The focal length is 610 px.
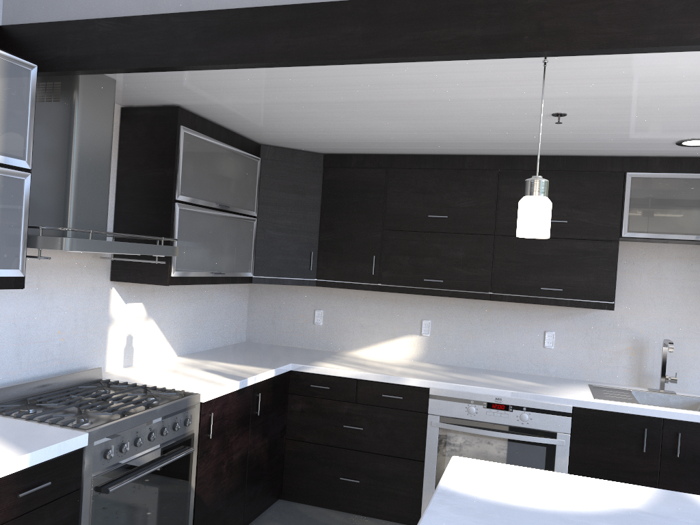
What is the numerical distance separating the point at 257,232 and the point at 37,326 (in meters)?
1.54

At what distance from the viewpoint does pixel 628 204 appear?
3545mm

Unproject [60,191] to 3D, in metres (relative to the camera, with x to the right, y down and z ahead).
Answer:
(-1.19, -0.33, 2.50)

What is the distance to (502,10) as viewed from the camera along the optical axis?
5.95 feet

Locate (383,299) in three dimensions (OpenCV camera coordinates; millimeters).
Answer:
(242, 200, 4344)

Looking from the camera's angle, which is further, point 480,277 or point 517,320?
point 517,320

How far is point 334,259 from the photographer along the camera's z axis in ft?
13.5

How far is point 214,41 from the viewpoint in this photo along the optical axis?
211 cm

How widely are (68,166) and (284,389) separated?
189cm

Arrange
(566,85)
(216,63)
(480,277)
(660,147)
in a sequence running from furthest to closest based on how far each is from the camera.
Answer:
(480,277), (660,147), (566,85), (216,63)

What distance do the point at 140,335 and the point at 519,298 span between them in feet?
7.44

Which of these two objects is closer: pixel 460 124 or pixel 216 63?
pixel 216 63

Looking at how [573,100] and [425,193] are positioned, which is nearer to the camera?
[573,100]

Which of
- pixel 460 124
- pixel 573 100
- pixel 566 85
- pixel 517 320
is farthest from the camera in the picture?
pixel 517 320

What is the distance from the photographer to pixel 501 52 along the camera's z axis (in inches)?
71.4

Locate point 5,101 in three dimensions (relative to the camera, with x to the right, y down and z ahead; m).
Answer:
(-1.19, -0.59, 2.09)

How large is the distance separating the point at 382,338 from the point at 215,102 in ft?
6.88

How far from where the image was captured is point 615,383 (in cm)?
387

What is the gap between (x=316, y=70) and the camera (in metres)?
2.36

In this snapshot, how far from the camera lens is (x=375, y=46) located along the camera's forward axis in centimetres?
193

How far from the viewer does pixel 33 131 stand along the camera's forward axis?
7.22ft

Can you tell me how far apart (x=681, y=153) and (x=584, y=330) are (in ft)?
4.00

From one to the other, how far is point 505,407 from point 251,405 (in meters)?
1.42
